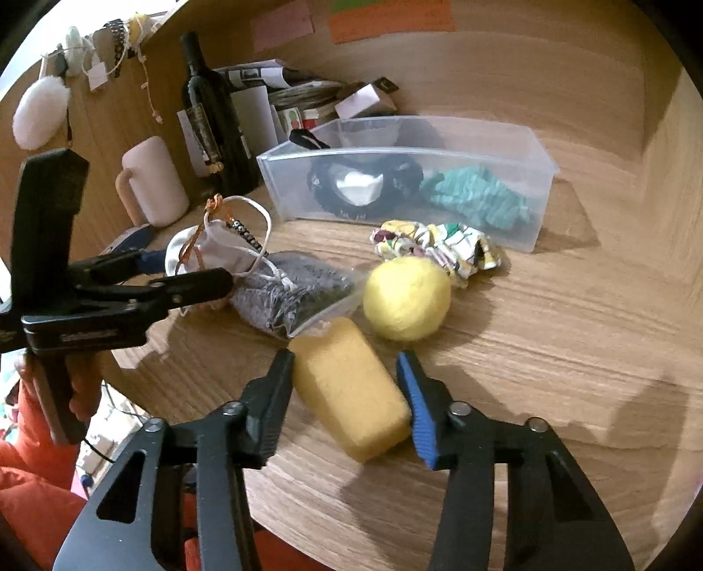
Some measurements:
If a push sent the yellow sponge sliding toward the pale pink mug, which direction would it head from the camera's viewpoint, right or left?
left
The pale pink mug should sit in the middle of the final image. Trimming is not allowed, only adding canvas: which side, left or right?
left
